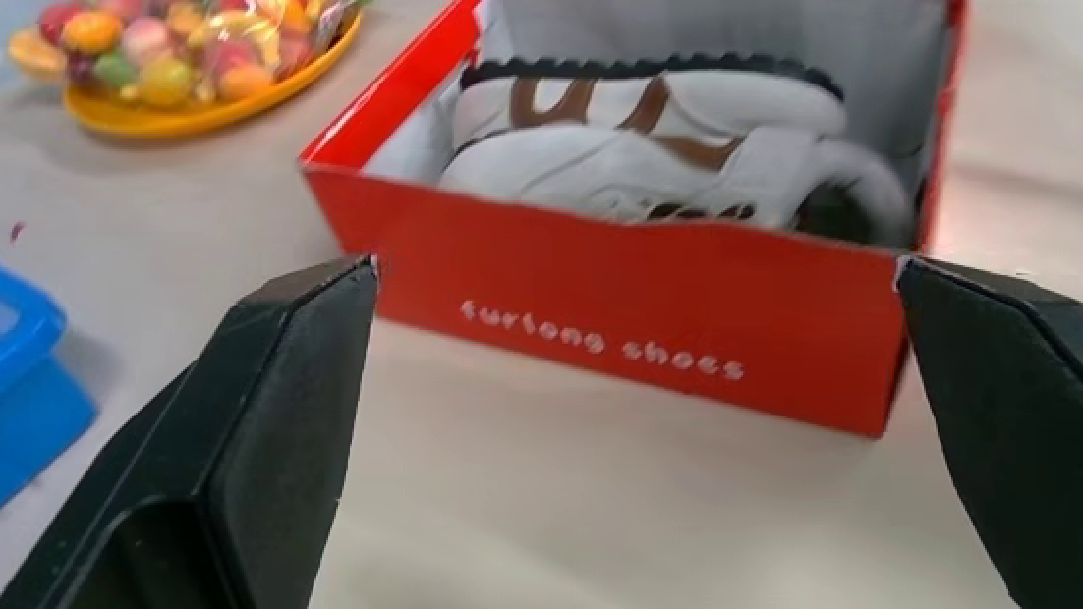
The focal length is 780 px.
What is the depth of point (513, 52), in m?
0.369
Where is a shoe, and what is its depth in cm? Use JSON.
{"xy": [683, 101], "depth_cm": 29.1}
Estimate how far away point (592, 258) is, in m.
0.233
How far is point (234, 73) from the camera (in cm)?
42.8
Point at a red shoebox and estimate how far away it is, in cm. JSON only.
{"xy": [757, 332], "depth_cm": 22.7}
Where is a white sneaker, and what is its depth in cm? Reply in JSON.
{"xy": [757, 175], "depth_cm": 23.7}
